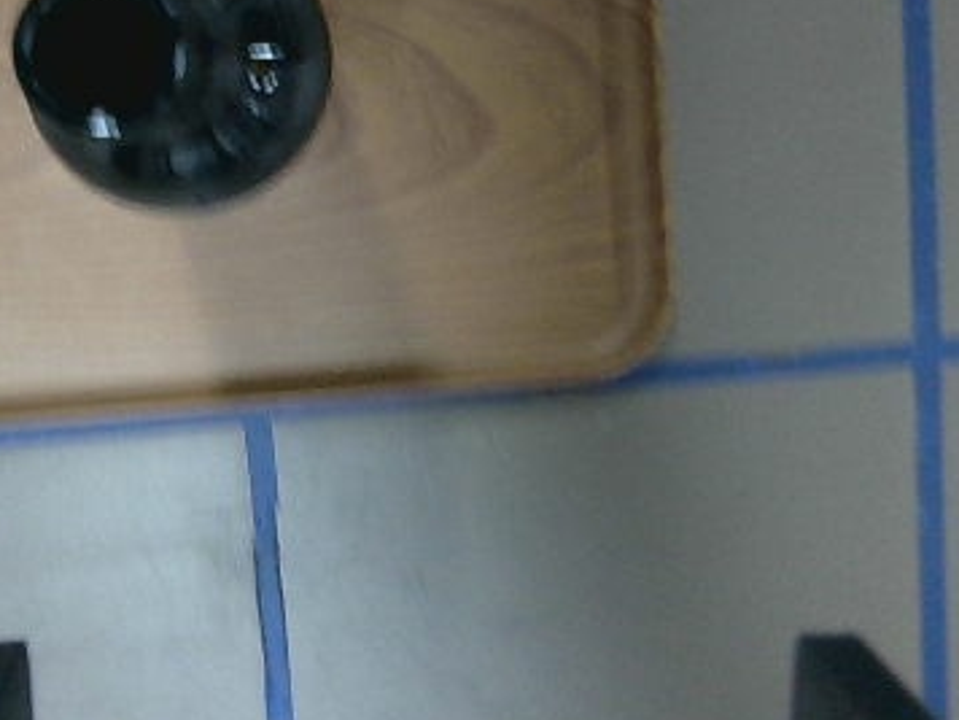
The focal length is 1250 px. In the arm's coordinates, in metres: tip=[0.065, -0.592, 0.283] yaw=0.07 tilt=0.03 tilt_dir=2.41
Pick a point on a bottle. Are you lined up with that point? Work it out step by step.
Bottle: pixel (173, 52)
Where the gripper would land: (359, 313)
Error right in the picture: about -0.045 m
Error up in the picture: about 0.085 m
Picture right, in the arm's axes = (cos(yaw), sin(yaw)) = (cos(0.07), sin(0.07)) = (0.998, 0.070)
Picture up, in the arm's axes = (-sin(yaw), cos(yaw)) = (-0.070, 0.998)
Move = error right * picture right + error up * picture up = -0.045 * (0.998, 0.070) + 0.085 * (-0.070, 0.998) = (-0.051, 0.082) m
Target = tip + move = (0.065, -0.592) + (-0.051, 0.082) = (0.014, -0.510) m
Length of the move = sqrt((-0.051)^2 + 0.082^2) = 0.097 m
Lined up (within 0.02 m)? 0.097 >= 0.02, so no
